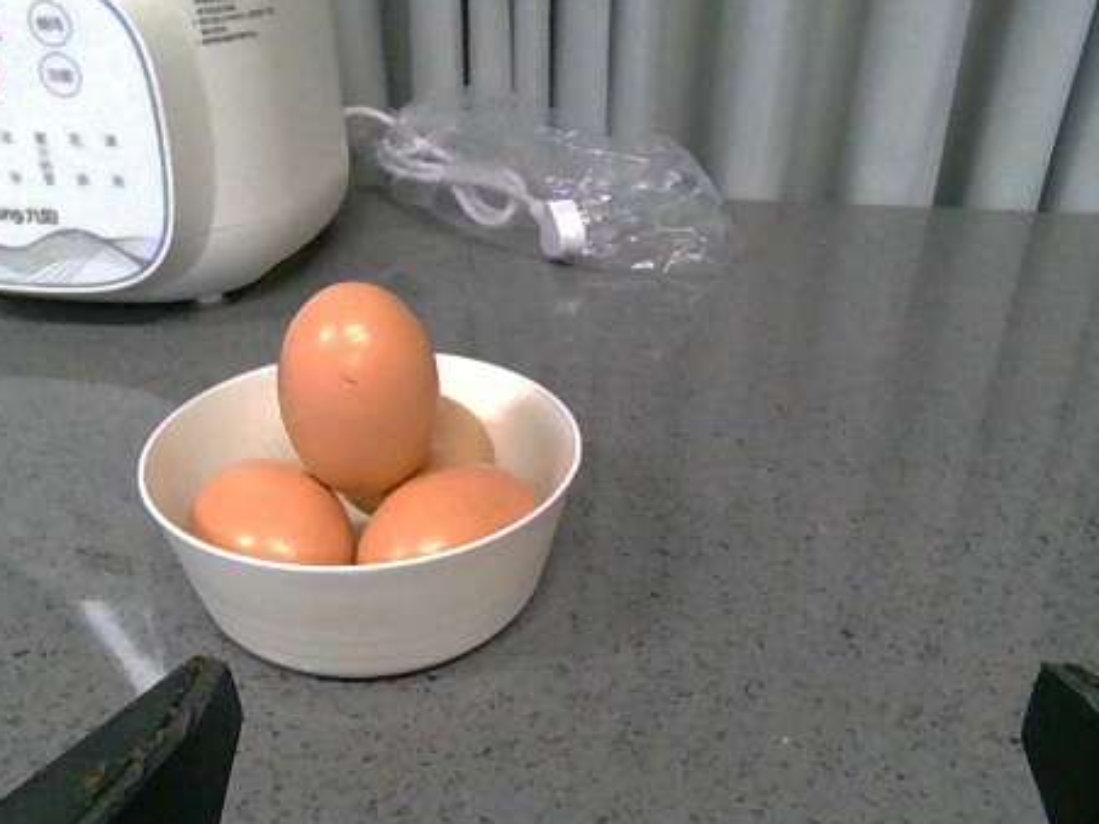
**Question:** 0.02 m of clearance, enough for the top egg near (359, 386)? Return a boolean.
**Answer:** False

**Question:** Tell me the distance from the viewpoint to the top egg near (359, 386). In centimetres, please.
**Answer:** Close to 24.3 cm.

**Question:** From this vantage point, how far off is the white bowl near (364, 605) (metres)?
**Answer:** That's 0.226 m.

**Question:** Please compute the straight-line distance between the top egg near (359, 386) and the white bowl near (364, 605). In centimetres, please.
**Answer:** Roughly 5.6 cm.

